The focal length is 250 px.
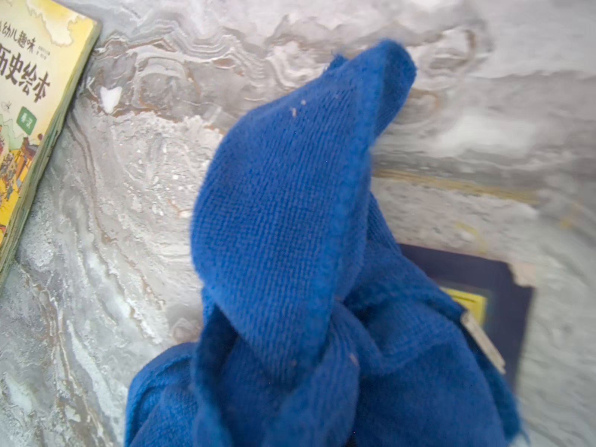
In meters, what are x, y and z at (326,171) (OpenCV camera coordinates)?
(0.009, -0.015, 0.076)

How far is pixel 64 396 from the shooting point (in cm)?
17.8

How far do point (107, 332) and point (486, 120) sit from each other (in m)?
0.244

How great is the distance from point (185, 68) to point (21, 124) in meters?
0.164

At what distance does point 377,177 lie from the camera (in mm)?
119

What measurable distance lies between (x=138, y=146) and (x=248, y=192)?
0.140 metres

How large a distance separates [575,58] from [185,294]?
8.28 inches

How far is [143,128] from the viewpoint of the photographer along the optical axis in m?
0.167

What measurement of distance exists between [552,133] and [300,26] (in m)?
0.126

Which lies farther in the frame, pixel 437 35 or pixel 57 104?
pixel 57 104

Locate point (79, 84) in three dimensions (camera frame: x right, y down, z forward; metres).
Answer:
(-0.171, -0.101, 0.193)

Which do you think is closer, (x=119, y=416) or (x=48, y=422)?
(x=119, y=416)

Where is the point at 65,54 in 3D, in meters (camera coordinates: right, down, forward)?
(-0.181, -0.123, 0.192)

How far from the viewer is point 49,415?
182 millimetres

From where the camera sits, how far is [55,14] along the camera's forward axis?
0.664ft

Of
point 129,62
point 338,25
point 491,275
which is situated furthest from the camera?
point 129,62

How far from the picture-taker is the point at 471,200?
0.107 metres

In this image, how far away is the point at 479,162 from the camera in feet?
0.351

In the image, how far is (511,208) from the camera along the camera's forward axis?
10.3cm

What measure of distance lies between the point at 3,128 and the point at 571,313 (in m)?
0.399

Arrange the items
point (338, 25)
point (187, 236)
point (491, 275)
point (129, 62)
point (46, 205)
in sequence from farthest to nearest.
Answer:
point (46, 205) > point (129, 62) > point (187, 236) > point (338, 25) > point (491, 275)

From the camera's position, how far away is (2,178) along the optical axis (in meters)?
0.204

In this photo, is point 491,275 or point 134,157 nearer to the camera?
point 491,275
